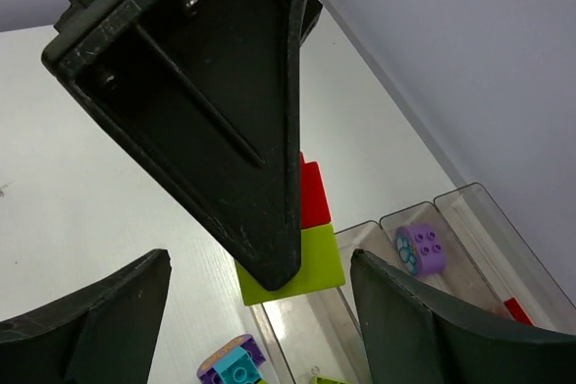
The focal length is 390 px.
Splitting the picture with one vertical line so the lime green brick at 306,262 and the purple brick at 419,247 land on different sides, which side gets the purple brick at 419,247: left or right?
Right
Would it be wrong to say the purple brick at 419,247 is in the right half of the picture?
No
